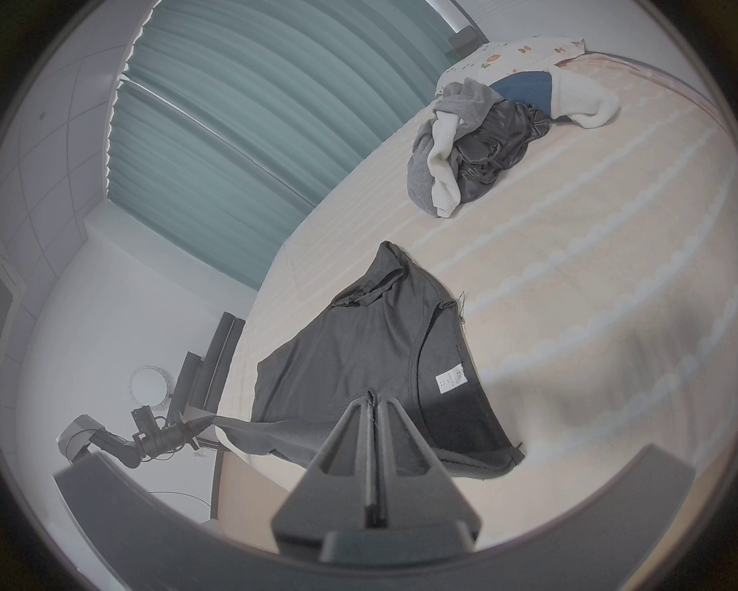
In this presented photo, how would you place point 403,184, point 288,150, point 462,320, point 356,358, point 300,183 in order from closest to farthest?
point 462,320
point 356,358
point 403,184
point 288,150
point 300,183

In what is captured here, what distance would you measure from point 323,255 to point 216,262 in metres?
2.325

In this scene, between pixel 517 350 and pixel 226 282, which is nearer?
pixel 517 350

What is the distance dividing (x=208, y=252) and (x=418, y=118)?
253.6 cm

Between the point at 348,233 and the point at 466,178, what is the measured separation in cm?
38.3

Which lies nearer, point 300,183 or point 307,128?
point 307,128

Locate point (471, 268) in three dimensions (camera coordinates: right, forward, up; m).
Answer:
(0.127, 0.230, 0.033)

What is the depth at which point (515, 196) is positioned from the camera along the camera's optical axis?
0.221 metres

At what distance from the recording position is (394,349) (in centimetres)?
25.3

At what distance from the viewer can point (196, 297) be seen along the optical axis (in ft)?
6.387

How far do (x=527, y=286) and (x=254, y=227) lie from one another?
2.196 meters

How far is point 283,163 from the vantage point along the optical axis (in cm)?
133.6

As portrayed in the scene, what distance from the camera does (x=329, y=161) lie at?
1.350m

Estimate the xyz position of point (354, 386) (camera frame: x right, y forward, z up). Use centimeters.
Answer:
(-1.9, 26.8, -12.8)

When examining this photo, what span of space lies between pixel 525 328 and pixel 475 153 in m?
0.244

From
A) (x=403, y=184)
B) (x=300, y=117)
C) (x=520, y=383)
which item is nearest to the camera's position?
(x=520, y=383)

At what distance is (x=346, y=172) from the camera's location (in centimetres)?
142.4

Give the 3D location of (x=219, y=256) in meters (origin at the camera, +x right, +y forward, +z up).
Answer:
(-1.807, 2.054, 0.475)

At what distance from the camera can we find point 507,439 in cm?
12.0

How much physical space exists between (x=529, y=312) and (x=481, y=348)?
0.059 metres

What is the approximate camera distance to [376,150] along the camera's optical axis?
0.988m

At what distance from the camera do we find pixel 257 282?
247.3 centimetres

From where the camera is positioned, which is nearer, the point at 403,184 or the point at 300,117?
the point at 403,184
